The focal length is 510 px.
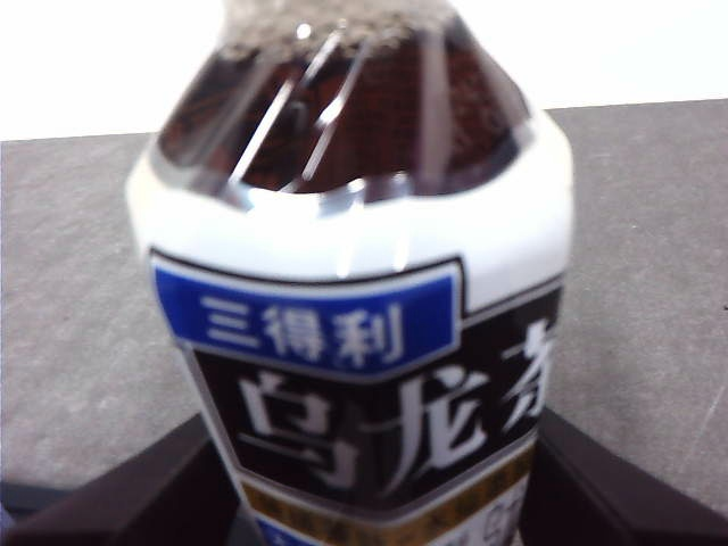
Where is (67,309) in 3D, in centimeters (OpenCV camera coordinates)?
(-19.8, 2.5, 33.5)

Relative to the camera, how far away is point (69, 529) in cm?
6.7

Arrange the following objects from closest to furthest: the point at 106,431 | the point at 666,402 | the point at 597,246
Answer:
the point at 666,402
the point at 106,431
the point at 597,246

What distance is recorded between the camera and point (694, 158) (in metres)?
0.390

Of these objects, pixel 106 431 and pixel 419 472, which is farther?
pixel 106 431

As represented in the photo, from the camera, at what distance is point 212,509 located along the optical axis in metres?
0.089

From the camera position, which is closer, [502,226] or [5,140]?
[502,226]

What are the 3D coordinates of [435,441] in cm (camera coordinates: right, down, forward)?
(0.8, 2.2, 6.6)

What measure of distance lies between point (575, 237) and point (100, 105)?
51.5 centimetres

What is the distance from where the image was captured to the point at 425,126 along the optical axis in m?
0.064

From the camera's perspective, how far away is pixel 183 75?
534mm

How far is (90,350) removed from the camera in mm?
300

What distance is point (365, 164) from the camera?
0.198 ft

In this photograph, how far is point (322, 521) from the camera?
73mm

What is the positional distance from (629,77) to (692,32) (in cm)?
5.8

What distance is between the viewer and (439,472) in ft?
0.227

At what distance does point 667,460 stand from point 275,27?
0.215 metres

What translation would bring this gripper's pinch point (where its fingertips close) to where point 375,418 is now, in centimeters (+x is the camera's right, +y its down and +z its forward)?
(-0.1, -1.2, -6.2)

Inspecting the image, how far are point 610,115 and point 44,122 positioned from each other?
0.603 m

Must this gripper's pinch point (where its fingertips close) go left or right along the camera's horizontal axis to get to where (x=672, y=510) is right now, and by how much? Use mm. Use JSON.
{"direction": "right", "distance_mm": 40}

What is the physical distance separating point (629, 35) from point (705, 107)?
9.5cm

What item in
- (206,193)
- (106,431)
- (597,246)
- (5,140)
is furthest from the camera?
(5,140)

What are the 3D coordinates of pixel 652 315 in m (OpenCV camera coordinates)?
(0.144, 0.023, 0.266)

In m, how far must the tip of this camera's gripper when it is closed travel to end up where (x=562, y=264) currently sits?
0.159

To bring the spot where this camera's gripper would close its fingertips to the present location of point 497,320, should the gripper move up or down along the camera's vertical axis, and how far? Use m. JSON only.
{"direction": "up", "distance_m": 0.023}

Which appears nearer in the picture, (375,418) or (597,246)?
(375,418)

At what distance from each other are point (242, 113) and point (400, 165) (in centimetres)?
2.1
